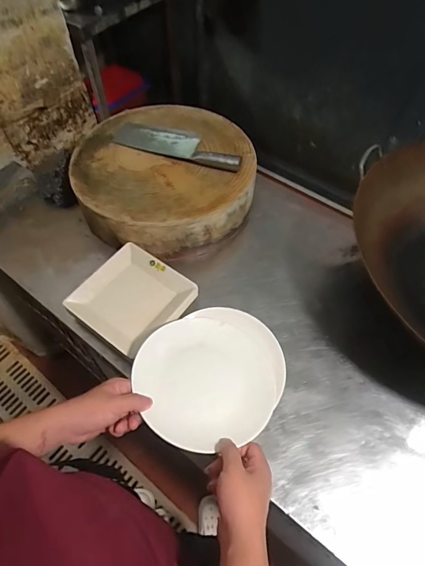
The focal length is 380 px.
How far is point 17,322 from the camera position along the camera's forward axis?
1.327 metres

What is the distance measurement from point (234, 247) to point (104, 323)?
1.112 feet

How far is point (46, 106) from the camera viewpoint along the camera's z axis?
3.149 ft

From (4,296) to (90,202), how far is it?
1.928ft

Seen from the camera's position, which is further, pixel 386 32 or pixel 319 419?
pixel 386 32

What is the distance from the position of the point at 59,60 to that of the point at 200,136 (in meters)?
0.440

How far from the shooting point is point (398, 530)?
578mm

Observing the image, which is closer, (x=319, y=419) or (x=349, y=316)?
(x=319, y=419)

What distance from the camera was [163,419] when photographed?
0.551 meters

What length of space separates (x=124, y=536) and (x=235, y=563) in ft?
0.440

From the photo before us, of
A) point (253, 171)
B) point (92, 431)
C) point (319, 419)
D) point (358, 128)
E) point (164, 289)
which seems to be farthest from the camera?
point (358, 128)

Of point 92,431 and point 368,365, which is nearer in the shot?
point 92,431

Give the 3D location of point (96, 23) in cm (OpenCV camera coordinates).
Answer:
(-52.5, -116.9, 162.7)

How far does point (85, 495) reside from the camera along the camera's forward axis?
355 mm

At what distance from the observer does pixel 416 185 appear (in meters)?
0.800

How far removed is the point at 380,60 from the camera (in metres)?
1.553

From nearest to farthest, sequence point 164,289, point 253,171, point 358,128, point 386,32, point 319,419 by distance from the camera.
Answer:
point 319,419, point 164,289, point 253,171, point 386,32, point 358,128

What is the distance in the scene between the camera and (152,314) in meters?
0.715

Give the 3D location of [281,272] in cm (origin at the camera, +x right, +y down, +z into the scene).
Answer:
(14.7, -2.3, 81.2)

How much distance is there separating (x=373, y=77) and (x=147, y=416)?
1.703 meters

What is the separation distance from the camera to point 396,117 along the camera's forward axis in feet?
5.406

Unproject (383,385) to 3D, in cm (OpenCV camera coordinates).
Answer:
(30.2, 18.0, 68.6)

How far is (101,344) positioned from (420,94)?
63.44 inches
